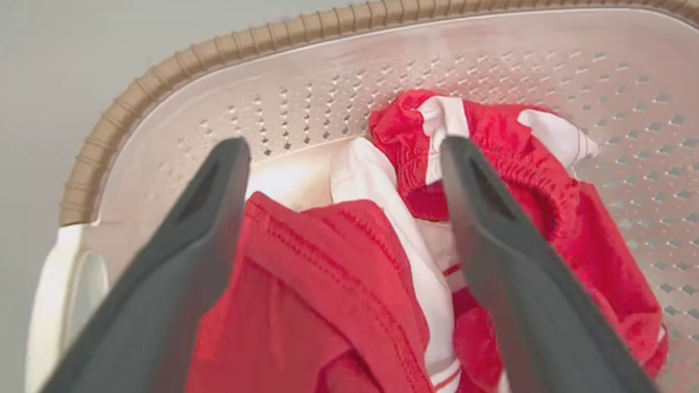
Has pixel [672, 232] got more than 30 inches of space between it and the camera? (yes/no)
No.
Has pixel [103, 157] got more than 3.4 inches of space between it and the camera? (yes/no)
Yes.
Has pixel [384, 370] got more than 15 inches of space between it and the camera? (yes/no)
No.
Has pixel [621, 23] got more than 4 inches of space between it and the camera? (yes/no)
Yes.
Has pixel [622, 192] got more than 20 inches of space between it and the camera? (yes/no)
No.
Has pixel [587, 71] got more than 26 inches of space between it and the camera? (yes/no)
No.
